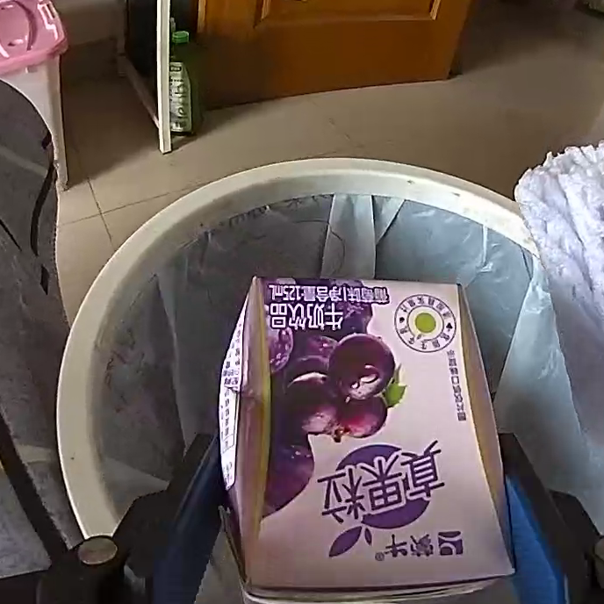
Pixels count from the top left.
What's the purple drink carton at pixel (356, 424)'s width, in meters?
0.055 m.
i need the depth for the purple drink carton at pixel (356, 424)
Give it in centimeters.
10.4 cm.
